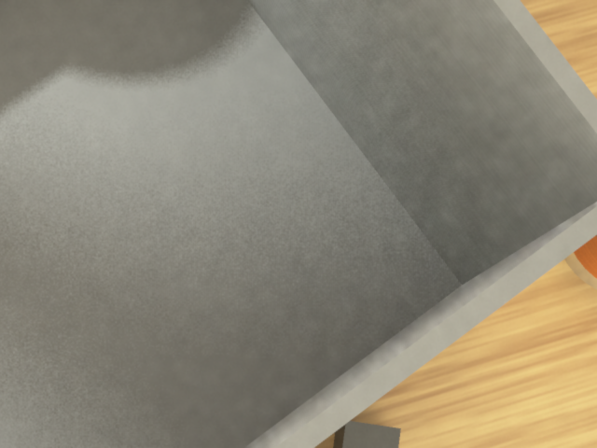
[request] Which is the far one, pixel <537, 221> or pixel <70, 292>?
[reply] pixel <70, 292>
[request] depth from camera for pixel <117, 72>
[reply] ~59.5 centimeters
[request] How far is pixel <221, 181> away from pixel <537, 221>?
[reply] ~16.8 centimeters
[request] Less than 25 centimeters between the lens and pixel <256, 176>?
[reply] no
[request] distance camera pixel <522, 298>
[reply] ~59.8 centimeters
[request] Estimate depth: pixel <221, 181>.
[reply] ~59.1 centimeters
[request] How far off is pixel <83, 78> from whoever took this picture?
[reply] ~59.3 centimeters
